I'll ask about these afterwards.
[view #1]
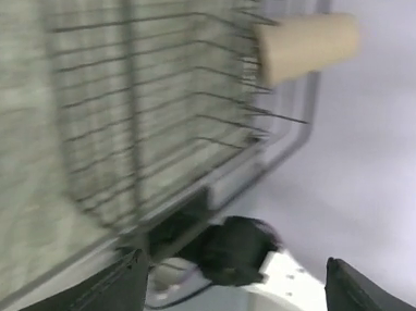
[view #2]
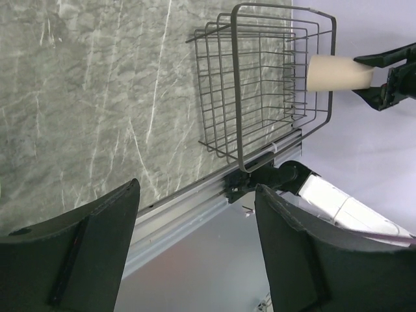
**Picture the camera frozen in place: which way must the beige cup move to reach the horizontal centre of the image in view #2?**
left

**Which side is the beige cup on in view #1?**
right

